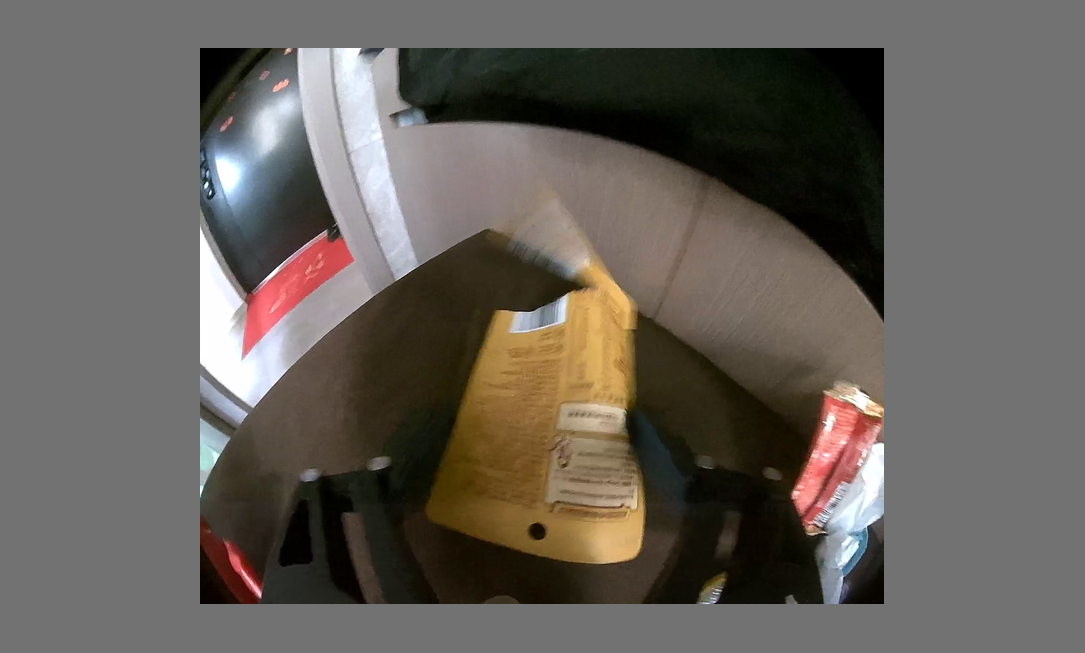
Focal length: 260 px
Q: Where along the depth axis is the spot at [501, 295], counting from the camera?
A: approximately 16.4 cm
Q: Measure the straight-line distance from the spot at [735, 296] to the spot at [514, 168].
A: approximately 16.8 cm
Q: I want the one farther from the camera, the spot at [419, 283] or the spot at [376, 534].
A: the spot at [419, 283]
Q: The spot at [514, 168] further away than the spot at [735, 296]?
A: yes
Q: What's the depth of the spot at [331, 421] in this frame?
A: approximately 11.1 cm
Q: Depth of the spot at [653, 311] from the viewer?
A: approximately 15.6 cm
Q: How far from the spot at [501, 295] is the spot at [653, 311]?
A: approximately 9.7 cm
